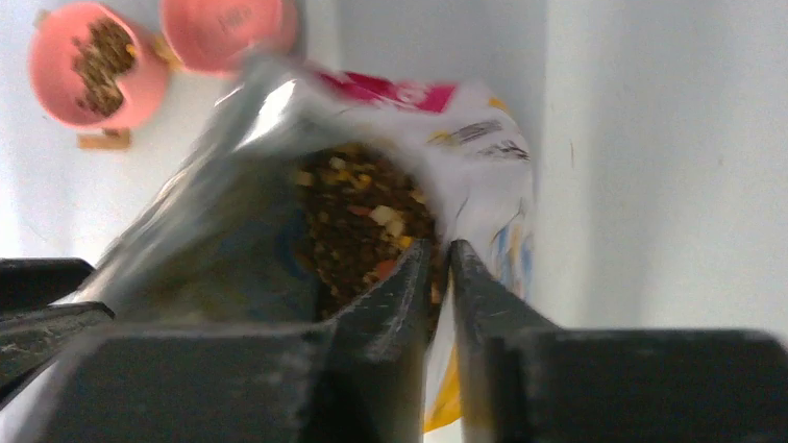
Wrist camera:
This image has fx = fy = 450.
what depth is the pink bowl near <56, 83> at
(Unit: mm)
Looking through the camera, the pink bowl near <56, 83> is about 472 mm away.
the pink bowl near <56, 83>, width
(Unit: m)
To fit around the pink bowl near <56, 83>, the fingers should spread 0.138 m.
